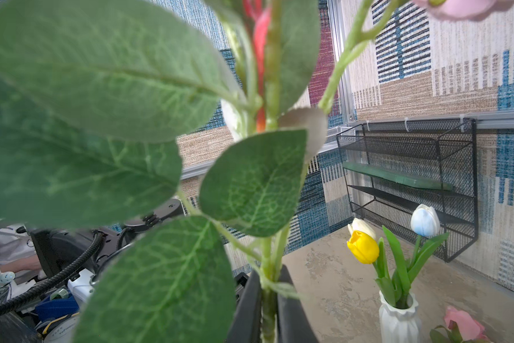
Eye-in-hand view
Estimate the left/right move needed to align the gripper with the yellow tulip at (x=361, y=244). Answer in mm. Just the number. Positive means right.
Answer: 121
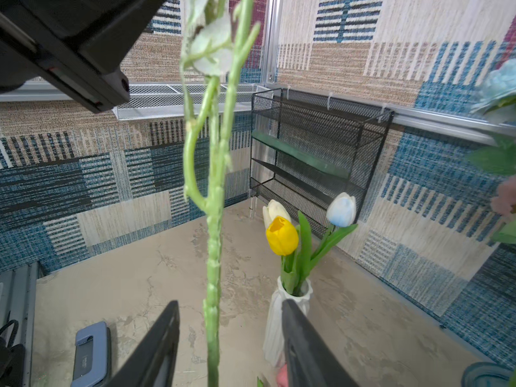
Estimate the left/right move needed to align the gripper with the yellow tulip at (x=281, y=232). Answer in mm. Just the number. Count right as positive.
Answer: 50
